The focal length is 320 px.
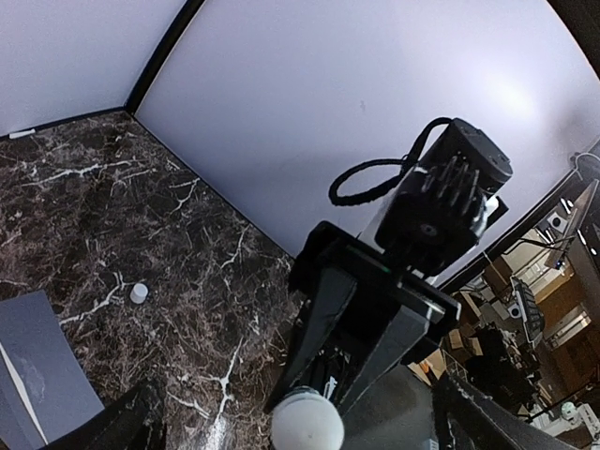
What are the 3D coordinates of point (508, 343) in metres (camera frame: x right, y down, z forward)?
(2.545, 1.376, 3.022)

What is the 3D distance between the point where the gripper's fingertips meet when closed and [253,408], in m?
0.434

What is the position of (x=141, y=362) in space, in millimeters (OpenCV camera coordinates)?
(-210, 188, 386)

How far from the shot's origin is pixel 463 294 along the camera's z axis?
346.8 centimetres

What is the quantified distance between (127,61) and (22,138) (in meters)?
0.334

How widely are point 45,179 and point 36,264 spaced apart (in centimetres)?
18.1

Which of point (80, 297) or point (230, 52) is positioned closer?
point (80, 297)

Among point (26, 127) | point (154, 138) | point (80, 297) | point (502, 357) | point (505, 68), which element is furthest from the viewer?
point (502, 357)

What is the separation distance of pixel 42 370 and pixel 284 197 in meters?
0.666

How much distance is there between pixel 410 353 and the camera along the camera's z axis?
0.600 ft

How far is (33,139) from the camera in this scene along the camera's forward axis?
1.554 ft

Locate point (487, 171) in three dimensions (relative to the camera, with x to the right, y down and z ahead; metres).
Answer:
(0.124, -0.035, 0.177)

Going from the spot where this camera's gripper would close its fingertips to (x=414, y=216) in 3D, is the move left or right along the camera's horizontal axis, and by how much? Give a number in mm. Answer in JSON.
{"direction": "right", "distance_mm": 44}

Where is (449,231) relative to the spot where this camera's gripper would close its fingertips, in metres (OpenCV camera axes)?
(0.055, -0.052, 0.016)

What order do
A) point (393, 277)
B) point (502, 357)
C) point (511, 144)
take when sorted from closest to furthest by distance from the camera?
1. point (393, 277)
2. point (511, 144)
3. point (502, 357)

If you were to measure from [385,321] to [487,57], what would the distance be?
71.9cm

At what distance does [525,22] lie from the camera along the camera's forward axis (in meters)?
0.502

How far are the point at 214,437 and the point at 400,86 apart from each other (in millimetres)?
762

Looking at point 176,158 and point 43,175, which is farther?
point 176,158

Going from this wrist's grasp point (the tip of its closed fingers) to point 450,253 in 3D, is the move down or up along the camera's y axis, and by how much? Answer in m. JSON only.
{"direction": "up", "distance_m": 0.043}

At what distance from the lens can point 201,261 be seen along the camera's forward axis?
0.604 m

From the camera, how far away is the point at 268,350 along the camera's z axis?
0.562 m

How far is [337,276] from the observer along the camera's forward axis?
6.47 inches

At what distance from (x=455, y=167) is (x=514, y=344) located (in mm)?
4219

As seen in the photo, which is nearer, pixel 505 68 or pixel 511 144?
pixel 505 68

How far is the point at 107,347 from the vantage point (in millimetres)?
365

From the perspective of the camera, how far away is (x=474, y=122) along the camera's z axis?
2.113 feet
